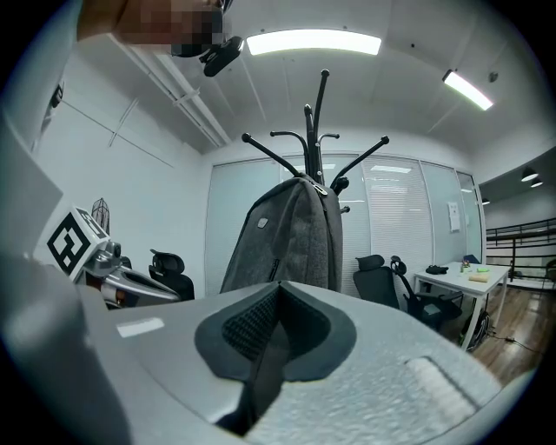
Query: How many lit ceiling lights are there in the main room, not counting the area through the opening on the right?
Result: Two lights
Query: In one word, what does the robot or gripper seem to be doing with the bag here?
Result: Hanging
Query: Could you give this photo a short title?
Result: Grey backpack in an office
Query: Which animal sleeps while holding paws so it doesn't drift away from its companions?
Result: Sea otters are known for sometimes holding paws while they sleep.
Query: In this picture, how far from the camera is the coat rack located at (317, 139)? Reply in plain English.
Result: Maybe 1.1 feet.
